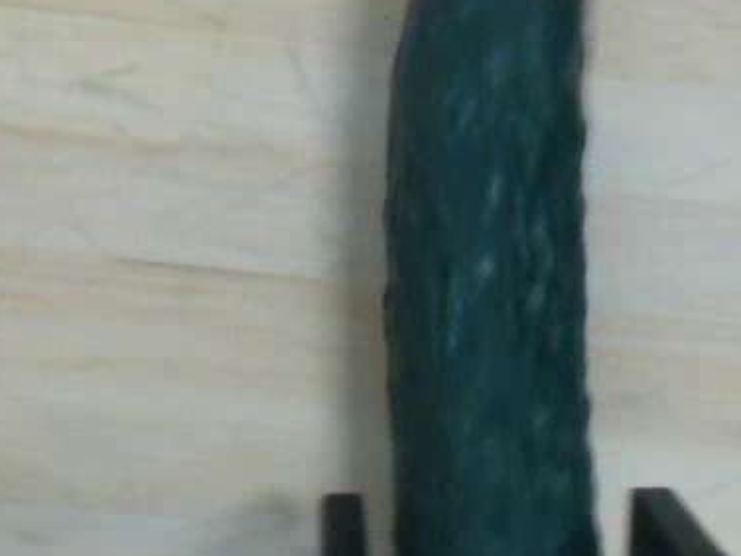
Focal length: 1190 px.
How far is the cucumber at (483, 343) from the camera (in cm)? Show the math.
Real size ≈ 3.3 cm
Endpoints: (387, 348), (584, 338)
Size in pixels = √((584 − 387)² + (348 − 338)²) = 197 px
Distance from the camera = focal length × real size ÷ size in pixels = 1190 × 3.3 ÷ 197 = 19.9 cm
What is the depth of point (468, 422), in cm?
19.1
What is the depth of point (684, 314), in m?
0.234
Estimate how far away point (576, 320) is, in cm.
20.1
